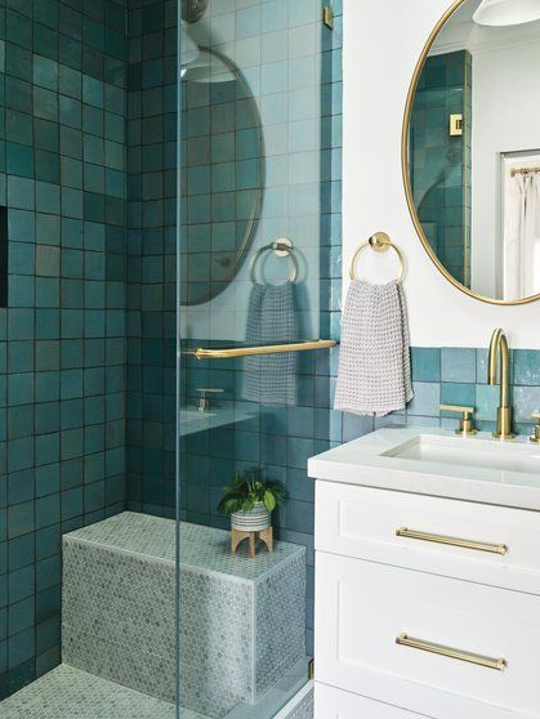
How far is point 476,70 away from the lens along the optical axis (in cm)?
166

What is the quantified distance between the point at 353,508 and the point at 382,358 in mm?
500

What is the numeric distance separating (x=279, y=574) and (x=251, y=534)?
0.58 ft

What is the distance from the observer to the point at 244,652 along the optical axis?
1.60 meters

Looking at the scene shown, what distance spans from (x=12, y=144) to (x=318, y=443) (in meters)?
1.24

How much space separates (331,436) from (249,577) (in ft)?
1.64

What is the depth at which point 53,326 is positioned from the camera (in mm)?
2116

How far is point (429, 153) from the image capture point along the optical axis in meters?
1.73

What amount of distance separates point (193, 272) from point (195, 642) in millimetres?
772

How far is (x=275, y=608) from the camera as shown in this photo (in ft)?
5.70

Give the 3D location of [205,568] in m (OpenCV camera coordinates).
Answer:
(-0.14, 0.45, 1.46)

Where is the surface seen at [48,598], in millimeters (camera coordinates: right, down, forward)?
(-689, 743, 2135)

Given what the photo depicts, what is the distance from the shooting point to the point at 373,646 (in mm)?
1379

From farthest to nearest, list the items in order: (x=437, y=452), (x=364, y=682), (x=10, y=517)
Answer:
1. (x=10, y=517)
2. (x=437, y=452)
3. (x=364, y=682)

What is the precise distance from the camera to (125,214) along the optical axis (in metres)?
2.34

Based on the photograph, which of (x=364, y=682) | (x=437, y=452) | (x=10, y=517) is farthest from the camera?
(x=10, y=517)

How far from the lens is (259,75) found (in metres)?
1.59

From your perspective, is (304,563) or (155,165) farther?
(155,165)

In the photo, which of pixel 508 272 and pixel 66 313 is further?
pixel 66 313

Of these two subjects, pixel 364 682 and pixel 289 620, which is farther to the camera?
pixel 289 620

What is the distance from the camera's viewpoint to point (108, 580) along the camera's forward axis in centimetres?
207

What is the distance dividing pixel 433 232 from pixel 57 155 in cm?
119

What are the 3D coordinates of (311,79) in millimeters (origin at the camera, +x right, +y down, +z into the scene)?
(112, -763, 1816)
